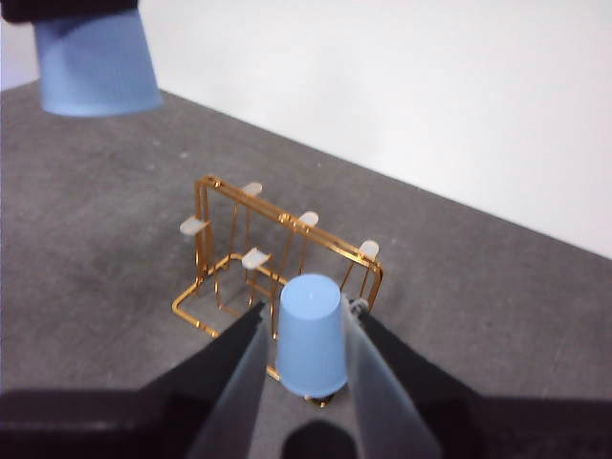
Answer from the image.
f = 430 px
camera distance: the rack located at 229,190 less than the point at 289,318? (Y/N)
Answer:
N
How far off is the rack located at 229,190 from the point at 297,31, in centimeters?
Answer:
About 42.9 cm, straight-line.
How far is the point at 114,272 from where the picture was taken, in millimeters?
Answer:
Around 566 mm.
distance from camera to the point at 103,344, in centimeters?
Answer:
That's 48.5 cm.
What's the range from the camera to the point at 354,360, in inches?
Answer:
4.5 in, roughly.
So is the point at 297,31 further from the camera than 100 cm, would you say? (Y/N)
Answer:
N
